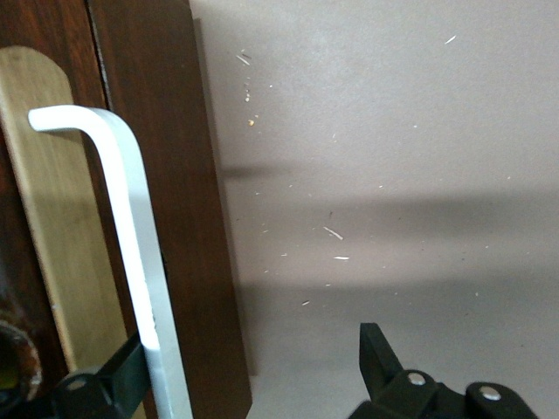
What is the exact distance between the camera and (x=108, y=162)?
11.6 centimetres

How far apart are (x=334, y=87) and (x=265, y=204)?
101mm

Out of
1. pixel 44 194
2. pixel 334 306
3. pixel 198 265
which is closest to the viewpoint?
pixel 44 194

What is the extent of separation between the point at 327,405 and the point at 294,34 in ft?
0.992

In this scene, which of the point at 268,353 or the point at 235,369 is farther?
the point at 268,353

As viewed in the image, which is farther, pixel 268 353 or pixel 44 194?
pixel 268 353

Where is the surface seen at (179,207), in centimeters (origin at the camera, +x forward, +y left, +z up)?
(20.8, 6.3, 0.4)

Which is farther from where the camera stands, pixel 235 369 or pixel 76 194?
pixel 235 369

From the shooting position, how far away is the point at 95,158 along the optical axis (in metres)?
0.147

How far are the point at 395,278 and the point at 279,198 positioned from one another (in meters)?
0.107

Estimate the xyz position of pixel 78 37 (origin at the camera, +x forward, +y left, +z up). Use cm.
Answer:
(14.4, 8.7, 7.6)

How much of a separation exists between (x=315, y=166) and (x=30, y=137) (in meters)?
0.174

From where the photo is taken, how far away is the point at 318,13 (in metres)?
0.227

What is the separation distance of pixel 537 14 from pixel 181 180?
23.5 cm

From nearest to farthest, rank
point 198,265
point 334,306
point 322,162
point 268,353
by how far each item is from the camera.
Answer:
point 198,265, point 322,162, point 334,306, point 268,353

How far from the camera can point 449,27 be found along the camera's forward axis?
211 mm

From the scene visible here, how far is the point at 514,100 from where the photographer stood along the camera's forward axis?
0.692 ft

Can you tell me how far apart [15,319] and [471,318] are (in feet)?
0.891

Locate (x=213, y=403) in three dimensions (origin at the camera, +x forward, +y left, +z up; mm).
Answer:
(231, 47, -131)

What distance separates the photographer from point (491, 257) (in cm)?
23.6

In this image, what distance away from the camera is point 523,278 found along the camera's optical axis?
0.234 metres

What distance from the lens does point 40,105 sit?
12.7 cm

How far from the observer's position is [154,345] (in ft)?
0.418
